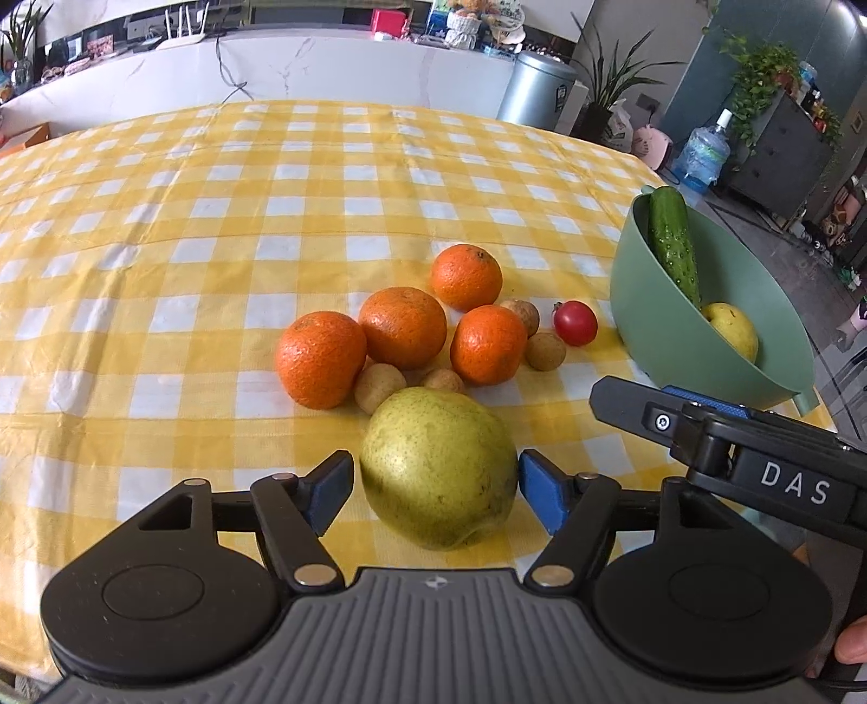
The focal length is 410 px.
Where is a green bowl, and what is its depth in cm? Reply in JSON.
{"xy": [667, 336], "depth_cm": 21.7}
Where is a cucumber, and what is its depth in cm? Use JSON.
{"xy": [672, 244], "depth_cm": 25.2}
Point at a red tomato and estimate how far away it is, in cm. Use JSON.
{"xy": [575, 323], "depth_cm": 25.3}
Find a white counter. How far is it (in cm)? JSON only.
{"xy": [325, 71], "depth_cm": 126.0}
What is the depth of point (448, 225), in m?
0.313
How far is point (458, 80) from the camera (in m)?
1.411
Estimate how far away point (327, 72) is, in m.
1.264
